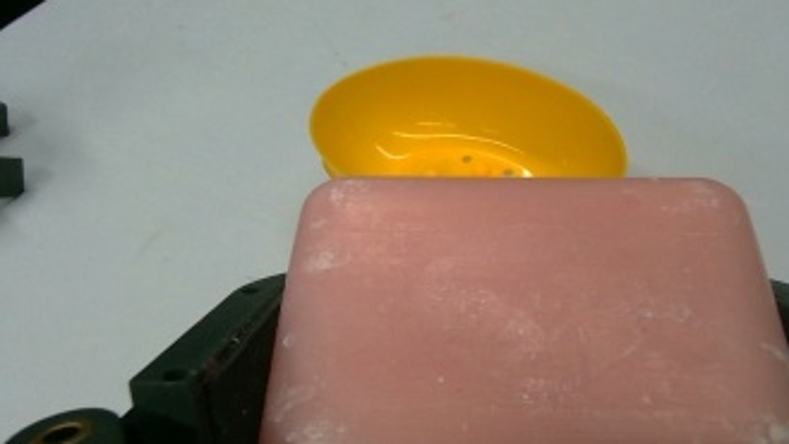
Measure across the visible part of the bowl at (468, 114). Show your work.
True span ≈ 11.6 cm
Opposite edges: (310, 116), (607, 116)
Span in the image = 607 - 310 = 297 px
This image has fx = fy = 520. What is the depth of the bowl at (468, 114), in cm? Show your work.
Distance from the camera = focal length · true span / span in the image = 520 · 11.6 / 297 = 20.3 cm
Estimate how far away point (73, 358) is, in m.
0.238
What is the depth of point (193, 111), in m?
0.324
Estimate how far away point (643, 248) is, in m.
0.075
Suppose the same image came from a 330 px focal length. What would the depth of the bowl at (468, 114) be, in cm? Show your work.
Distance from the camera = focal length · true span / span in the image = 330 · 11.6 / 297 = 12.9 cm
